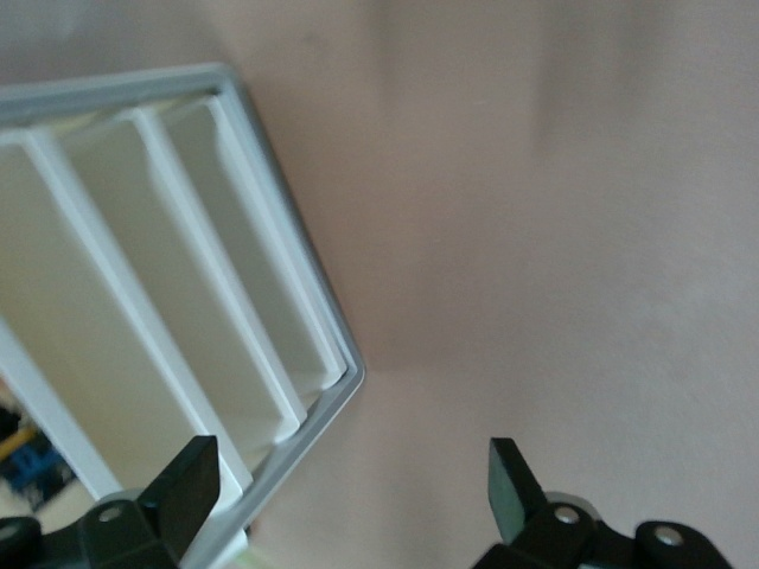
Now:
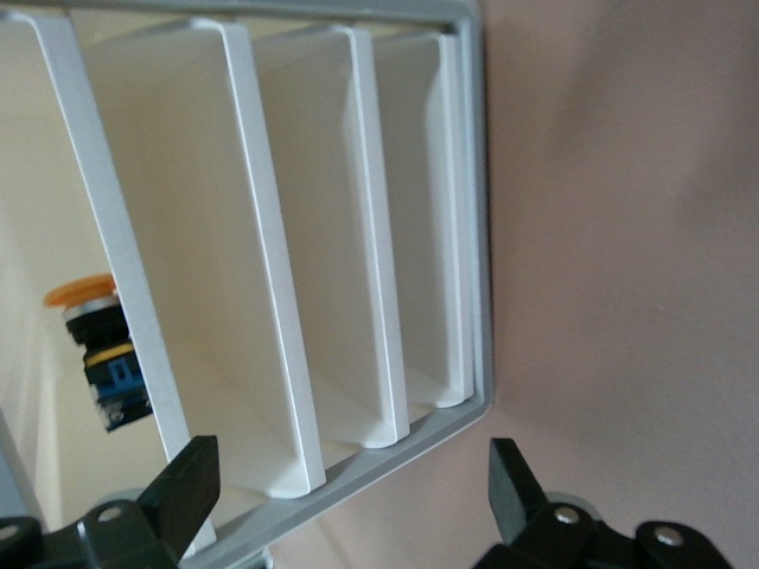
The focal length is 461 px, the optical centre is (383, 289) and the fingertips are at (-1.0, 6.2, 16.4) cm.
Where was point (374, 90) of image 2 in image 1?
[172, 152]
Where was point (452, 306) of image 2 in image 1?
[302, 304]
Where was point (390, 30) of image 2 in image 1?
[168, 103]
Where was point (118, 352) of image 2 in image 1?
[16, 442]
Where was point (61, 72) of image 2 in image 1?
out of view
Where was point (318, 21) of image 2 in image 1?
[106, 110]
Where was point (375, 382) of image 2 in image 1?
[264, 390]
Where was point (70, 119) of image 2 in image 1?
out of view
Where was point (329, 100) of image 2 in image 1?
[136, 169]
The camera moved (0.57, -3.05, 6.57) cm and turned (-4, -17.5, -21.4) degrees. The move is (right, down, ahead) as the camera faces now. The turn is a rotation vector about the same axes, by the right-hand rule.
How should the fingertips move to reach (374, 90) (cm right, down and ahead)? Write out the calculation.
Match in image 1: (172, 152)
Lens distortion: small, but there's too little parallax to triangulate reliably
Estimated depth ≈ 24.5 cm
Right of the camera = (x − centre x) × depth / focal length = (374 − 383) × 24.5 / 461 = -0.5 cm
Down from the camera = (y − centre y) × depth / focal length = (90 − 289) × 24.5 / 461 = -10.6 cm
From the fingertips = (right, down, depth) − fingertips = (-0.5, -10.6, 24.5) − (-1.0, 6.2, 16.4) = (0.5, -16.8, 8.1) cm
Between the fingers? no
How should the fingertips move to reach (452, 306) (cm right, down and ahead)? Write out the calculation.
Match in image 1: (302, 304)
Lens distortion: small
With the camera's turn undone = (302, 304) rotated by (4, 17.5, 21.4) degrees = (447, 268)
Parallax in y = 268 − 306 = -38 px
Pixels from centre = 268 − 289 = -21 px
Depth = (focal length × move down − pixels from centre × move ahead) / parallax = (461 × (-3.05) − (-21) × 6.57) / (-38) = (-1406.05 − (-137.97)) / (-38) = -1268.08 / (-38) = 33.4 cm
Right of the camera = (x − centre x) × depth / focal length = (452 − 383) × 33.4 / 461 = 5.0 cm
Down from the camera = (y − centre y) × depth / focal length = (306 − 289) × 33.4 / 461 = 1.2 cm
From the fingertips = (right, down, depth) − fingertips = (5.0, 1.2, 33.4) − (-1.0, 6.2, 16.4) = (6.0, -5.0, 17.0) cm
Between the fingers? no
